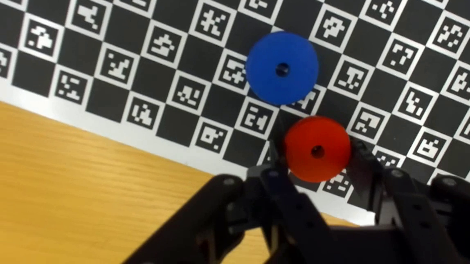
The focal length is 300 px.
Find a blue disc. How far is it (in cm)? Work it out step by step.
Position in the image: (282, 78)
Edge pixels: (245, 68), (318, 68)
Size in pixels = 318 − 245 = 73 px
Actual size ≈ 3.7 cm
Depth = focal length × actual size / size in pixels = 300 × 3.7 / 73 = 15.2 cm
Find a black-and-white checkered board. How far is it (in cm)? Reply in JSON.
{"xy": [122, 65], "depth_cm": 16.2}
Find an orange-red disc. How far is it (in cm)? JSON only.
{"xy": [318, 149], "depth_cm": 16.9}
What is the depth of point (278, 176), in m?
0.124
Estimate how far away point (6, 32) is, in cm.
15.7
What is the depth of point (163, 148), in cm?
17.3
